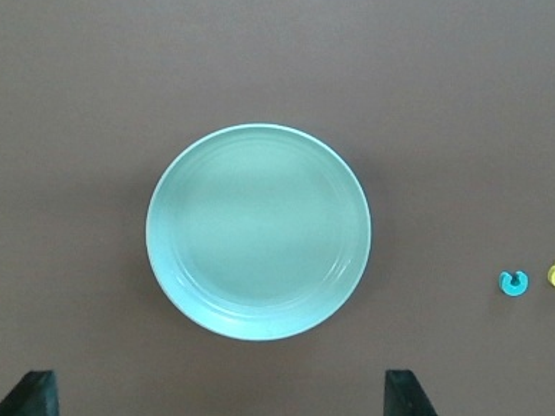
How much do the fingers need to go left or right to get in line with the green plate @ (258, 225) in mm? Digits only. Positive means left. -10
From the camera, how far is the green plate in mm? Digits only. 510
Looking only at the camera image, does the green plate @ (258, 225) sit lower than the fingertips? no
